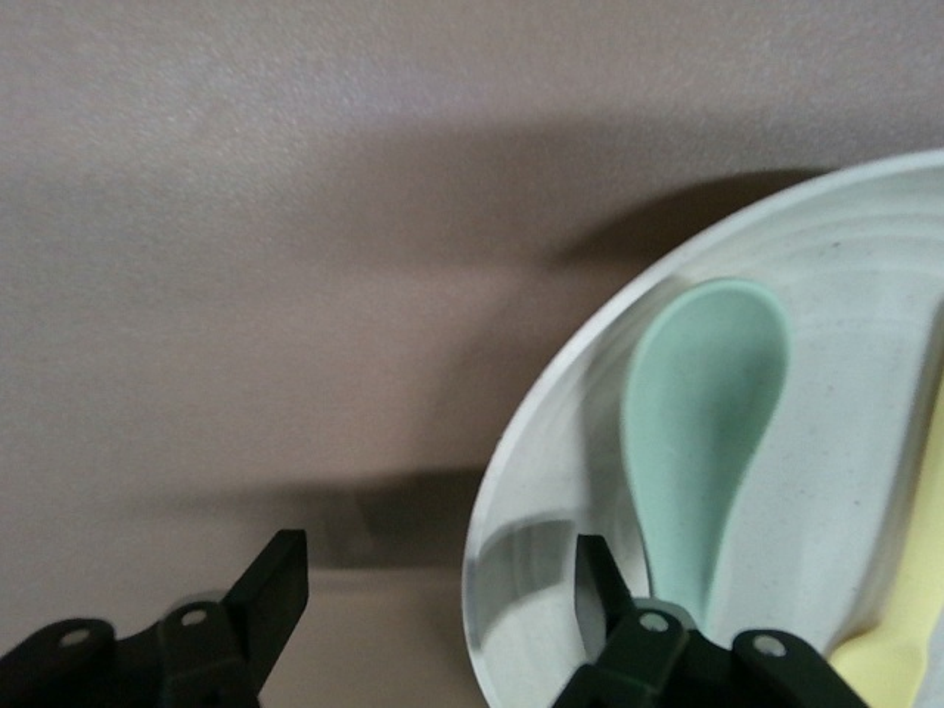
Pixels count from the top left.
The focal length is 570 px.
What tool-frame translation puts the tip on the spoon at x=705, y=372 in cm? 6.5 right, then 6.2 up, then 2.2 back
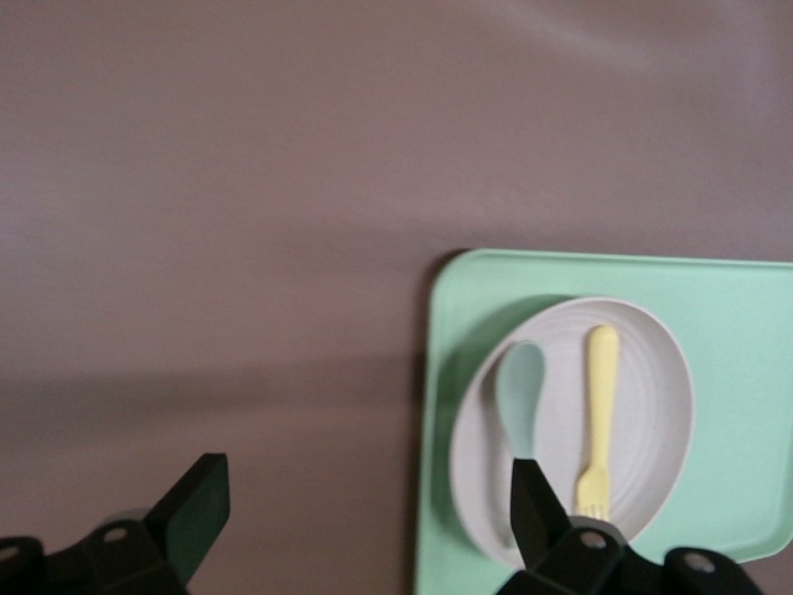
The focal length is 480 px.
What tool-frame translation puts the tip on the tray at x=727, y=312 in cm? 27.9 right, then 3.4 up, then 23.1 forward
